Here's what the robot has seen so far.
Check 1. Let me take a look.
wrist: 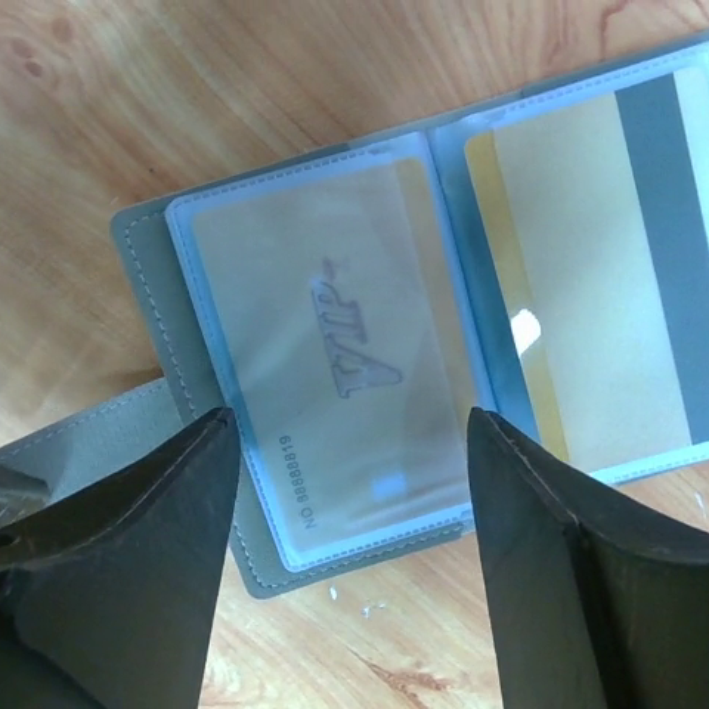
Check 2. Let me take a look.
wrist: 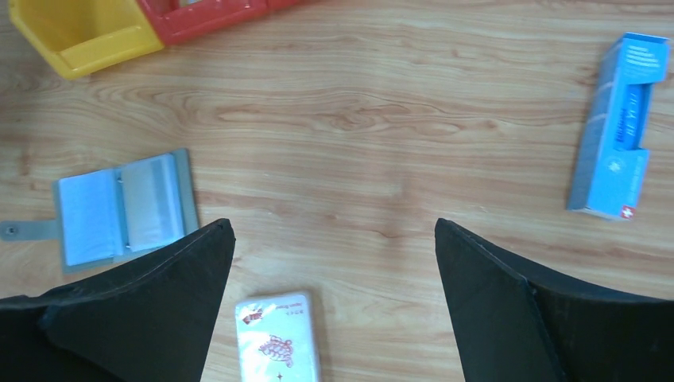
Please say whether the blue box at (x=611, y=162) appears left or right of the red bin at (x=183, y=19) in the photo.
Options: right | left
right
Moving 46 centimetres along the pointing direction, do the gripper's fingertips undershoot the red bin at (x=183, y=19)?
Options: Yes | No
No
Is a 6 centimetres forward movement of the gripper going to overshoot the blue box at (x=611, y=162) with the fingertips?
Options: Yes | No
No
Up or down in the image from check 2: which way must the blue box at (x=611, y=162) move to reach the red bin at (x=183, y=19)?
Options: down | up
up
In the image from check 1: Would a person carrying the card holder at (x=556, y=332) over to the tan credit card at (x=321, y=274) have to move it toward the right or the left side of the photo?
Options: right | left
left
